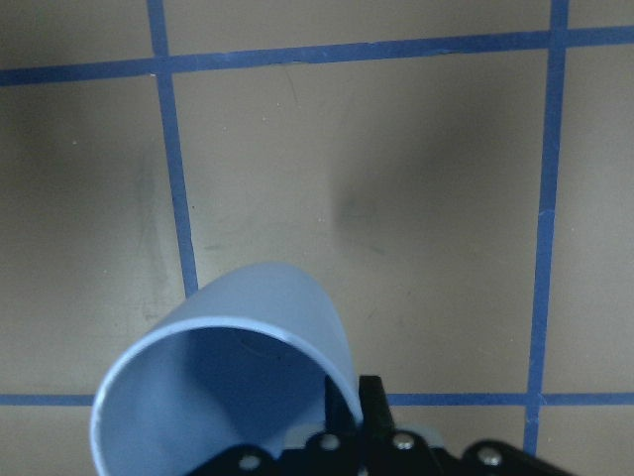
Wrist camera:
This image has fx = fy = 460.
The distance between the lens and the spot at x=612, y=118 is 27.1 centimeters.
Measured point to point, the spot at x=581, y=33 and the spot at x=612, y=118 are 5.3 centimeters apart.
The camera is separated from the spot at x=581, y=33 by 26.0 centimeters.
distance from the spot at x=290, y=329 to the spot at x=268, y=397 is roughly 8.9 centimeters
